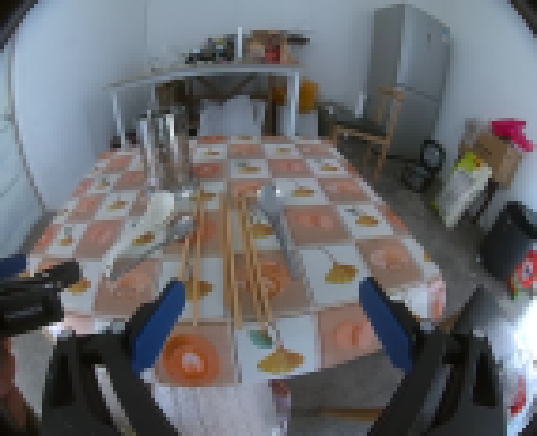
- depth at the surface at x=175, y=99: 62.5 inches
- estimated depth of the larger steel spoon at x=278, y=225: 13.2 inches
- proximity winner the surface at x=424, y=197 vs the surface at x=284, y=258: the surface at x=284, y=258
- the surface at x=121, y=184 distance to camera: 16.8 inches
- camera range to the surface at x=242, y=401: 7.4 inches
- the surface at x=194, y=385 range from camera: 7.0 inches
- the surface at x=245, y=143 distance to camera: 23.2 inches
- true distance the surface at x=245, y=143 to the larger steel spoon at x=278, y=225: 13.8 inches
